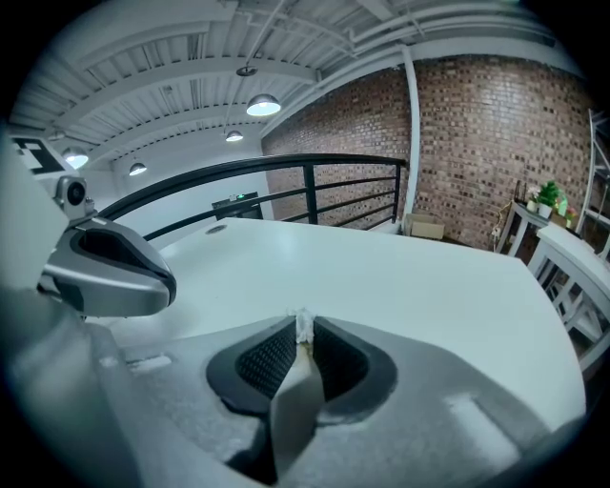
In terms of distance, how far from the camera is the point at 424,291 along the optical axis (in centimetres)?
12.5

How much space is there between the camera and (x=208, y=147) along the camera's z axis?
4.016 m

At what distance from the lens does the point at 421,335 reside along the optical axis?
88 mm

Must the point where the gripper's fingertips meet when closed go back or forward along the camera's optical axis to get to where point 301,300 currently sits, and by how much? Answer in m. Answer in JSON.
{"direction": "forward", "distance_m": 0.036}

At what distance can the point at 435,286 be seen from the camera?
4.99 inches

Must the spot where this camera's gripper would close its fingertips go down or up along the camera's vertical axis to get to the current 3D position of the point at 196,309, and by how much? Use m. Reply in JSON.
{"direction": "down", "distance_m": 0.021}

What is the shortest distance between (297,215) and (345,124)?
233.0 cm

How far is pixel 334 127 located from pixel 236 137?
2.922 m

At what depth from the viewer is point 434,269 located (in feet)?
0.488

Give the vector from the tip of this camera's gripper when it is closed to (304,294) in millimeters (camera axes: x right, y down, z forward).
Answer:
(6, -2, 43)

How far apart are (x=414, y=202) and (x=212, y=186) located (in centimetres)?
610.5

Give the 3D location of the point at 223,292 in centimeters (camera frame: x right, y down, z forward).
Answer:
(-10.3, 5.7, 16.3)

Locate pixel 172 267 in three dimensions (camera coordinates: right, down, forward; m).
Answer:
(-0.266, 0.041, 0.228)

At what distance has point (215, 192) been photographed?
4.862 metres

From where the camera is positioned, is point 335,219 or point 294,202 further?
point 294,202

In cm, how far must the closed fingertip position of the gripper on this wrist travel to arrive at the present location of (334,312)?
3.9

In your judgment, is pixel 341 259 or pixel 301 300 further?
pixel 341 259

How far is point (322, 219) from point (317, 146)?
1.771m

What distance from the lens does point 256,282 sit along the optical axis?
173 mm

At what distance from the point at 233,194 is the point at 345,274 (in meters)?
6.357

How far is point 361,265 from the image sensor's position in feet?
0.586

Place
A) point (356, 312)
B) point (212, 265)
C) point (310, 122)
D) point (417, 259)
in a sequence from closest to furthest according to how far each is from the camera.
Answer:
point (356, 312) < point (417, 259) < point (212, 265) < point (310, 122)

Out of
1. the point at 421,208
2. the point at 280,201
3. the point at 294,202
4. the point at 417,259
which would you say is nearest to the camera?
the point at 417,259

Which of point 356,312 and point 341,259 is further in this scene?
point 341,259

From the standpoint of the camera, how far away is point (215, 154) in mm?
4298

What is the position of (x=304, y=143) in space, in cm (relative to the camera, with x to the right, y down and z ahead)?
(-3.4, -254.8, 312.7)

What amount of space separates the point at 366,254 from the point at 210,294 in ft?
0.710
